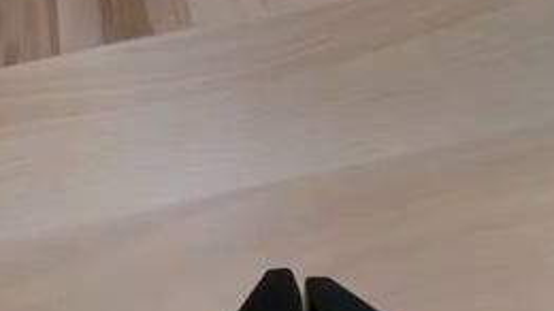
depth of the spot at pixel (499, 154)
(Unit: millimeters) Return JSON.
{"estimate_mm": 265}
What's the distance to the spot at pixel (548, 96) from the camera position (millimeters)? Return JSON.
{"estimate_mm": 278}
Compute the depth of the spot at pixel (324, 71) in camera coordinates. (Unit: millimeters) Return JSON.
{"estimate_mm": 294}
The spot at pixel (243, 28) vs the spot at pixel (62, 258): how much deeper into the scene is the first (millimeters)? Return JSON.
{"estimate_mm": 56}
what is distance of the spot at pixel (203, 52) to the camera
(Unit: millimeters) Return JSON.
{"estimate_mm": 305}
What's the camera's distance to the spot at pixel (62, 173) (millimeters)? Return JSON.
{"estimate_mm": 276}
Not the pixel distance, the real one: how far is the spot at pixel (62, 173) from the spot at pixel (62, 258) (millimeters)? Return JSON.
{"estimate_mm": 38}
